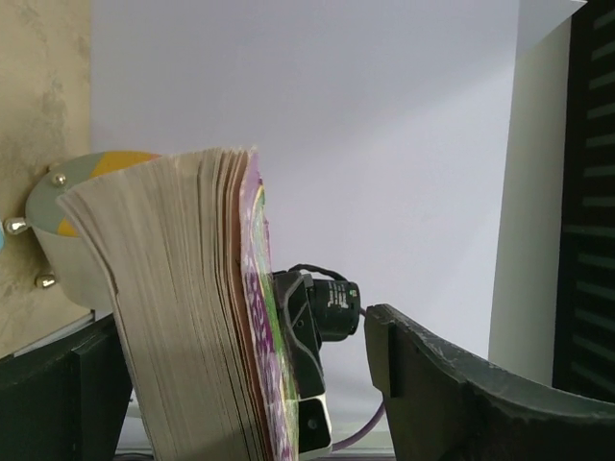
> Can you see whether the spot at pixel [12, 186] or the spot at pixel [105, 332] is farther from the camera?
the spot at pixel [12, 186]
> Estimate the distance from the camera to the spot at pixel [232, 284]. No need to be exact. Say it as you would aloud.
one hundred thirteen millimetres
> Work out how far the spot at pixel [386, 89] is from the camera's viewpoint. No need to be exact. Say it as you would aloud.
nine hundred two millimetres
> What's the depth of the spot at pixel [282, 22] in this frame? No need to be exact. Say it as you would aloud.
eight hundred eighty-one millimetres
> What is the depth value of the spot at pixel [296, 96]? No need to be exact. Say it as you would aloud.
eight hundred eighty-six millimetres
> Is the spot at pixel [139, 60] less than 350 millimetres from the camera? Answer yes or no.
no
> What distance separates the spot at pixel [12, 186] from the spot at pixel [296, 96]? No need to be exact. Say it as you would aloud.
five hundred sixty millimetres
